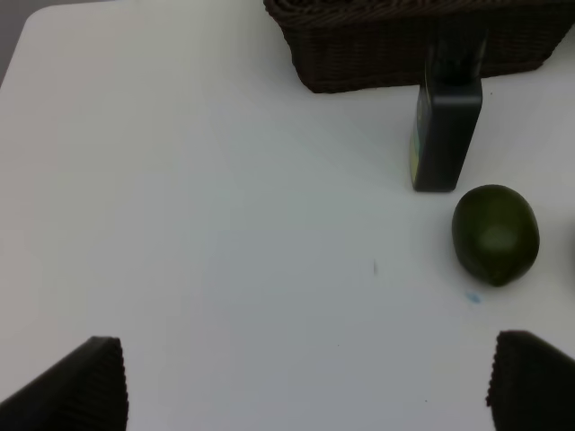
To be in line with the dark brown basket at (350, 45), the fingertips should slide 2 inches to the right.
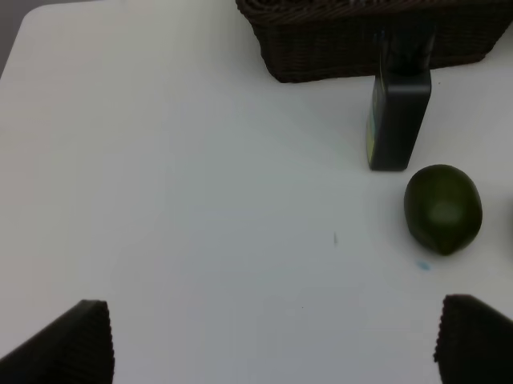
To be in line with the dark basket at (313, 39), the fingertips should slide 2 inches to the right.
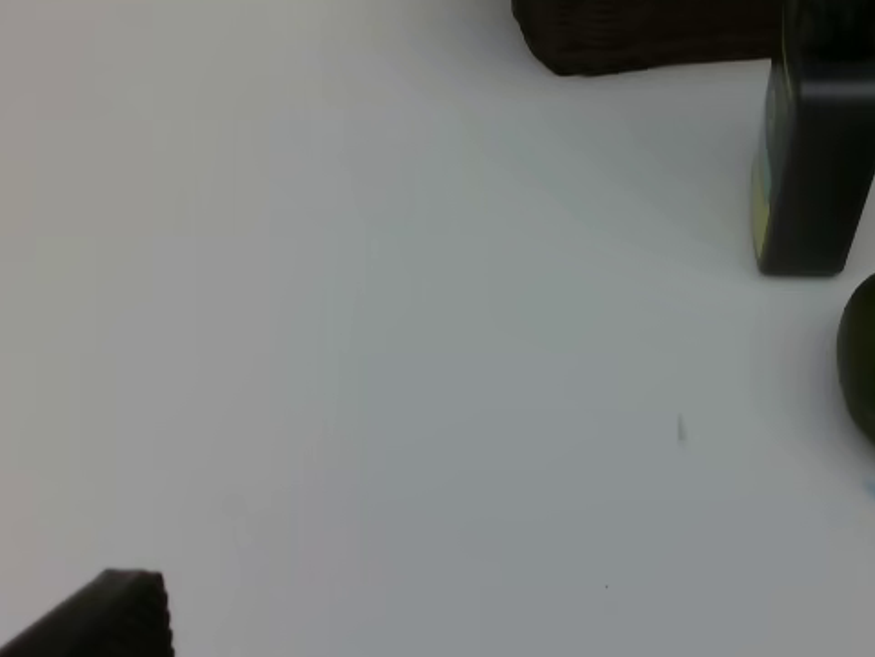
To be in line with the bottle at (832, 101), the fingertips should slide 4 inches to the right.
